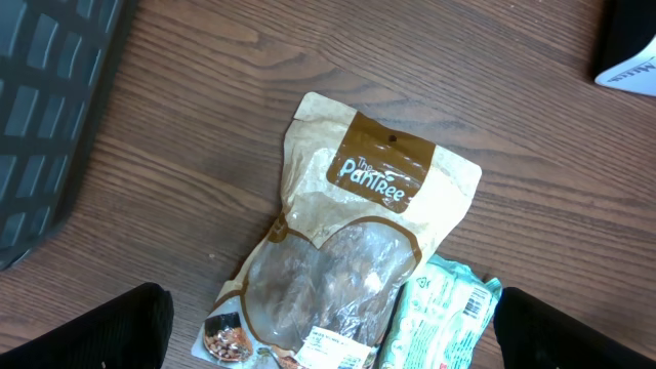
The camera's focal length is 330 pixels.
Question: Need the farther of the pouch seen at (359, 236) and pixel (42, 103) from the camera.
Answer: The pouch seen at (359, 236), by depth.

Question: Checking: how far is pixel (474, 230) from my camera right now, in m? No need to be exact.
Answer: Pixel (474, 230) sits about 0.29 m away.

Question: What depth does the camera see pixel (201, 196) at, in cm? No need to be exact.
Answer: Looks like 27 cm.

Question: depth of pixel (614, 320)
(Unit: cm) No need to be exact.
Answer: Estimated at 31 cm.

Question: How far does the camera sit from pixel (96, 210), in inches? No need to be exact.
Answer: I'd estimate 10 in.

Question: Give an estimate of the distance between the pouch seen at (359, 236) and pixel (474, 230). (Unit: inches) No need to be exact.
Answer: Approximately 4 in.

